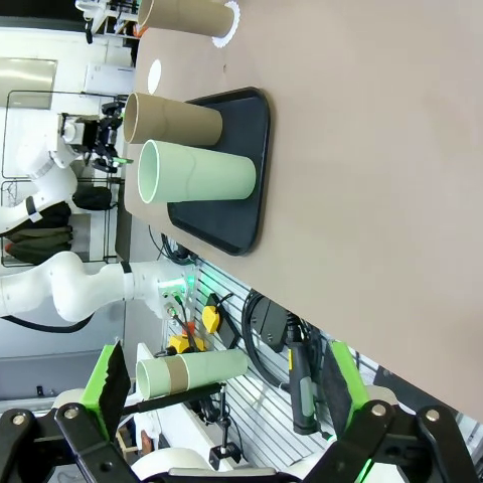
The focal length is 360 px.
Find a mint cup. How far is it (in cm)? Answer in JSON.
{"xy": [177, 173], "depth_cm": 45.8}
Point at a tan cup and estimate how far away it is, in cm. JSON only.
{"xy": [157, 118], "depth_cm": 54.5}
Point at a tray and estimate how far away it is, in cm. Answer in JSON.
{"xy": [226, 225], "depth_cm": 61.0}
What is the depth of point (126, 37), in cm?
341.6
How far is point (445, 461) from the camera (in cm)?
7.2
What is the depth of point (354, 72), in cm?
35.9
